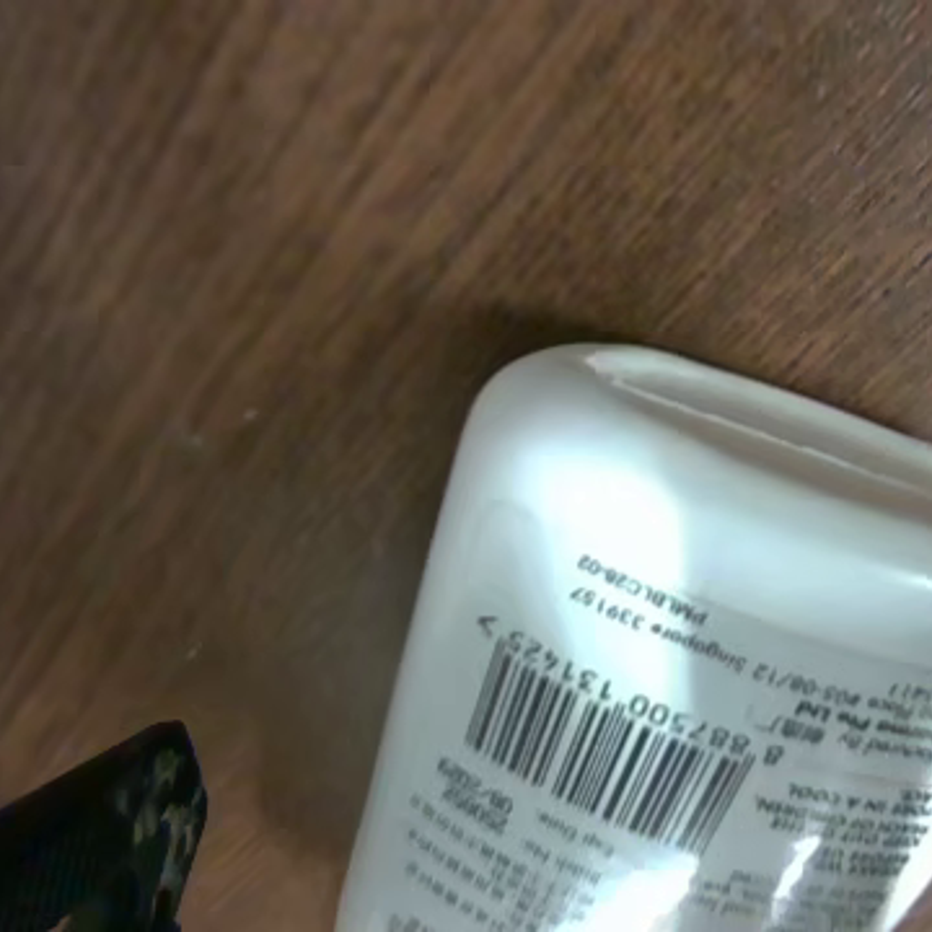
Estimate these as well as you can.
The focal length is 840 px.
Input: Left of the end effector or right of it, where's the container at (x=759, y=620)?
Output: right
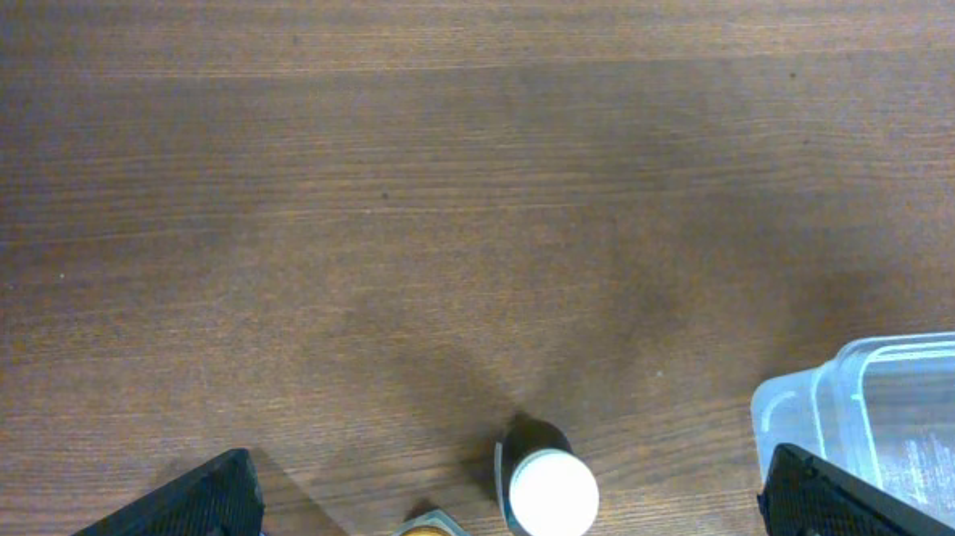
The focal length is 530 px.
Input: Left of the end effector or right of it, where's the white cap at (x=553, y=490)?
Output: right
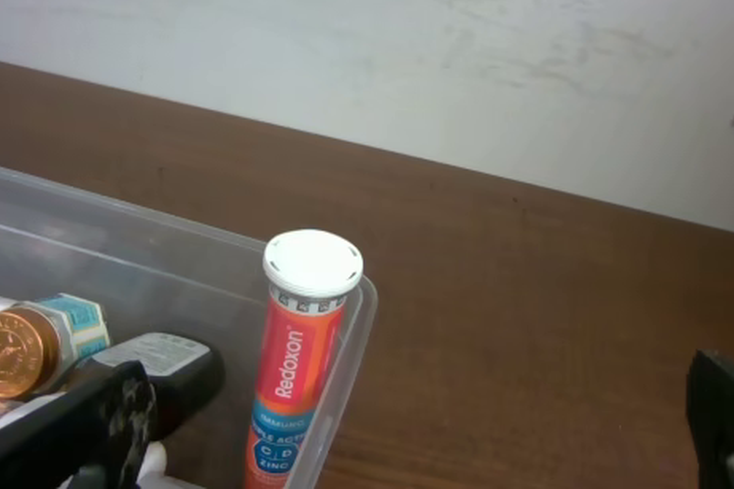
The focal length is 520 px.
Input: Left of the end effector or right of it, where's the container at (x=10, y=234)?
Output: left
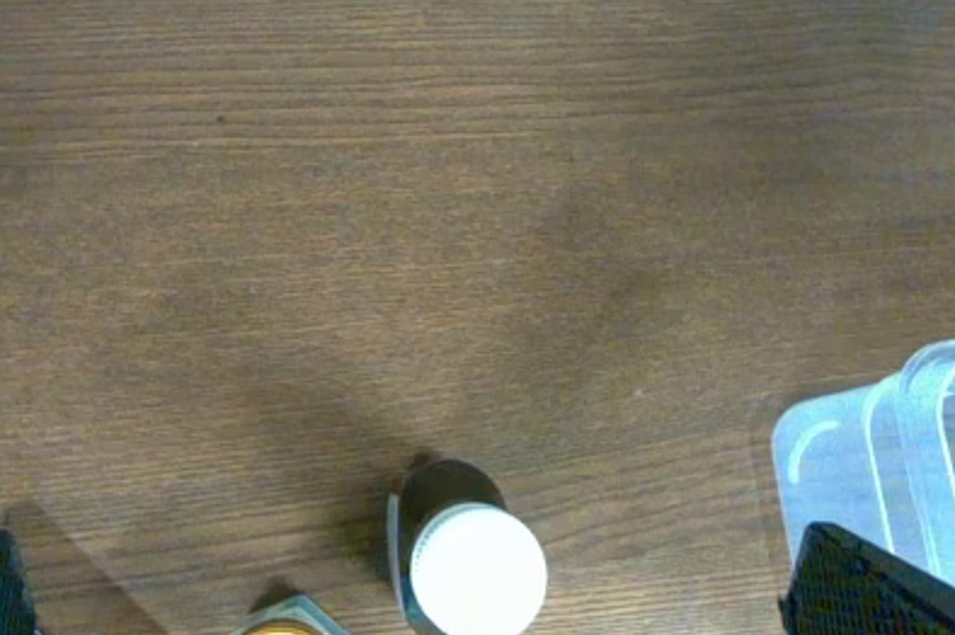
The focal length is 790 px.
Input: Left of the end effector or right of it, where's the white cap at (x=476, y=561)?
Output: right
